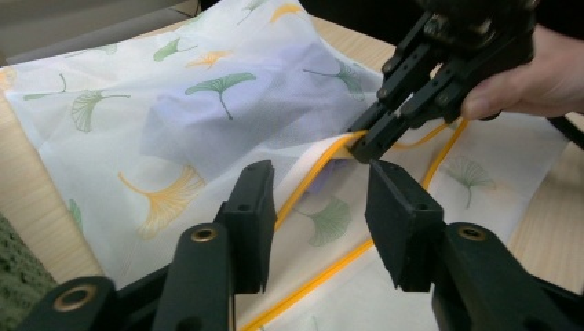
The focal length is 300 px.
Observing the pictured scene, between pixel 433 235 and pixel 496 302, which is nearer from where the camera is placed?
pixel 496 302

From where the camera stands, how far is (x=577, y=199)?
287mm

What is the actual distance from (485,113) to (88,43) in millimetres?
1569

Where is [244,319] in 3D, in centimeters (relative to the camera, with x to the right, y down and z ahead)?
(-3.1, 9.9, 19.2)

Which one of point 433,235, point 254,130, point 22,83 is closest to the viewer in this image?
point 433,235

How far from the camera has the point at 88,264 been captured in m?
0.217

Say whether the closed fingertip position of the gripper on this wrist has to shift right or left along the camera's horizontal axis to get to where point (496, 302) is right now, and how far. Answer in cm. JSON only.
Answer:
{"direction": "right", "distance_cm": 2.5}

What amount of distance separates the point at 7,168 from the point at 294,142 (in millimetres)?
261

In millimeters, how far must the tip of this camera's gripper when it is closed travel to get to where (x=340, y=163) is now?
187

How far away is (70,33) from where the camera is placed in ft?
4.000

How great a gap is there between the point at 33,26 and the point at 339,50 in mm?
1284

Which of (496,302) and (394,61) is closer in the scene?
(496,302)

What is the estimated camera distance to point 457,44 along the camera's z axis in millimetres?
187

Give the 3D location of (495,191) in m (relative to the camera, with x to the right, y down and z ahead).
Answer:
(0.191, 0.024, 0.279)

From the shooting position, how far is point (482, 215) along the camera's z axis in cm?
26.0

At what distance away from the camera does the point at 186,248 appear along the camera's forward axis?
0.215 feet

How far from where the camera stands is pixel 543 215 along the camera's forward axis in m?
0.268

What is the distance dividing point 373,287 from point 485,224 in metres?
0.119

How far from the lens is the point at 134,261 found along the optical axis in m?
0.219

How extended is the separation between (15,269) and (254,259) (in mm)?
158

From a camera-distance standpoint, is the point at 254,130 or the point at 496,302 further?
the point at 254,130

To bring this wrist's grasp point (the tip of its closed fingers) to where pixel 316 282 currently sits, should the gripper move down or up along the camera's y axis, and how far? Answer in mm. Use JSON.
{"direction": "down", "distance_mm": 76}

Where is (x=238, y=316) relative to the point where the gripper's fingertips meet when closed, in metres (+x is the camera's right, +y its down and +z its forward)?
(-0.044, 0.090, 0.079)

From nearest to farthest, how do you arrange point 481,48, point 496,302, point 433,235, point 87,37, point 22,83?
point 496,302 < point 433,235 < point 481,48 < point 22,83 < point 87,37

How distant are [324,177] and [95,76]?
0.312 m

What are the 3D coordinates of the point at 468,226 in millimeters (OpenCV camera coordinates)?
(42, 14, 71)

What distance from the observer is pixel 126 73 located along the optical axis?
1.223ft
